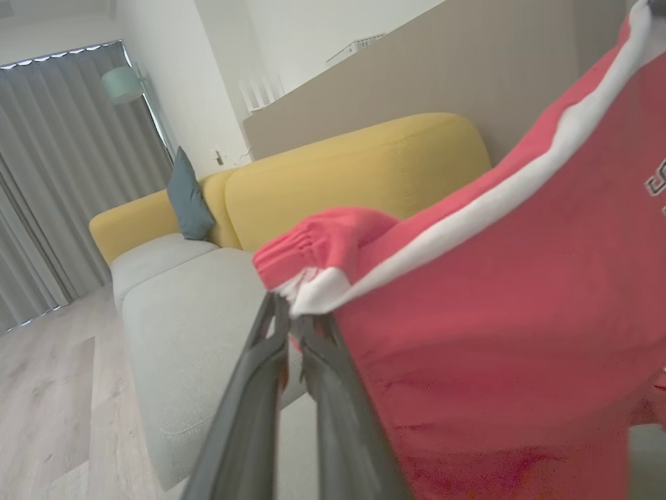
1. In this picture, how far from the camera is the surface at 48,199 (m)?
roughly 2.77 m
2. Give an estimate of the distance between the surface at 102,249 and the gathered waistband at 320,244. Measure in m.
roughly 2.90 m
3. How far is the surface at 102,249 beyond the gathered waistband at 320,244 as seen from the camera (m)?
roughly 2.31 m
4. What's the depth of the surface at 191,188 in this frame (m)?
roughly 1.73 m
